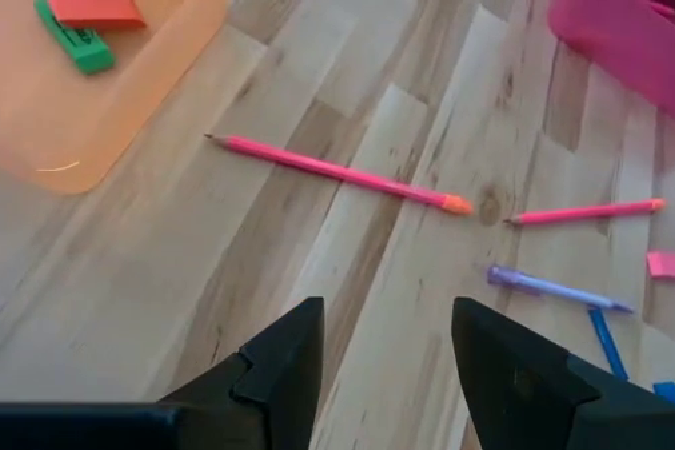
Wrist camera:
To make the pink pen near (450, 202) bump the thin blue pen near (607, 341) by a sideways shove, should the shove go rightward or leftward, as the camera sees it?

rightward

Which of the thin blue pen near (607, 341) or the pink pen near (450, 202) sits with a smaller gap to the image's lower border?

the thin blue pen

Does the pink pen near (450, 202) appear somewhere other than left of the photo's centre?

yes

